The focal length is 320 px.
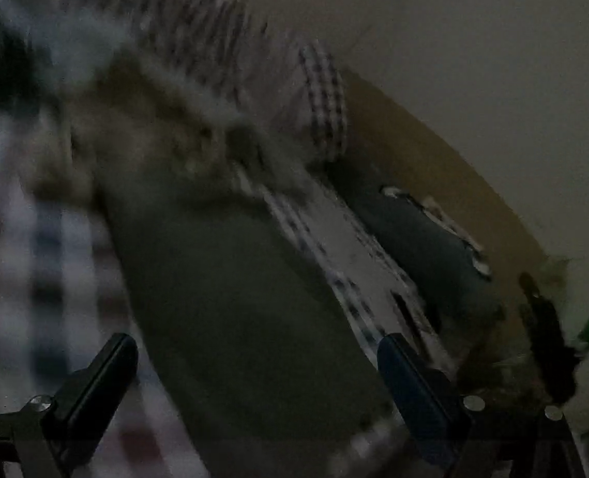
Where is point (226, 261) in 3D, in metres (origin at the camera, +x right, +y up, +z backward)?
(-0.057, -0.019, -0.266)

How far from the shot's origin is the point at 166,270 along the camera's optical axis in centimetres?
21.4

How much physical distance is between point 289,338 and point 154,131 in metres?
0.297

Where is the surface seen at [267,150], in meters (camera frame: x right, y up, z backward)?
(-0.050, 0.172, -0.603)

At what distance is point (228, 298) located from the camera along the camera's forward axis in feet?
0.789

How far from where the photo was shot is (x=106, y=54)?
0.389 meters

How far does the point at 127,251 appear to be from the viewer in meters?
0.214

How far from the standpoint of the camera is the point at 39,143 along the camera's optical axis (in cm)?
23.7

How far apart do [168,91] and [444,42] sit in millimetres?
1429

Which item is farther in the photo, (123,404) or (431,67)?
(431,67)

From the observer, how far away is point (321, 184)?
944mm

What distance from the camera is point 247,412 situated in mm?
201

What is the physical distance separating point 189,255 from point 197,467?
0.508 feet

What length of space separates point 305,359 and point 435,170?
1074 millimetres

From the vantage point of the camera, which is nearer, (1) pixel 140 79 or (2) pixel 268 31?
(1) pixel 140 79

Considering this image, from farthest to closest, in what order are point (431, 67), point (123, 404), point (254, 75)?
point (431, 67)
point (254, 75)
point (123, 404)

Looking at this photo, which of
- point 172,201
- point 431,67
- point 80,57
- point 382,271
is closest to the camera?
point 172,201

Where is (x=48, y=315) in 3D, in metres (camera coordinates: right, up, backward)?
(-0.146, -0.046, -0.145)

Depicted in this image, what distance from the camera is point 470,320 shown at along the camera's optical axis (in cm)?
70.3

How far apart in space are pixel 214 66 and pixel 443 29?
124.6 cm

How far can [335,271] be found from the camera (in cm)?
51.7

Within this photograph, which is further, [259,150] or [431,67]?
[431,67]

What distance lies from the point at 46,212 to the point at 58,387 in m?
0.139
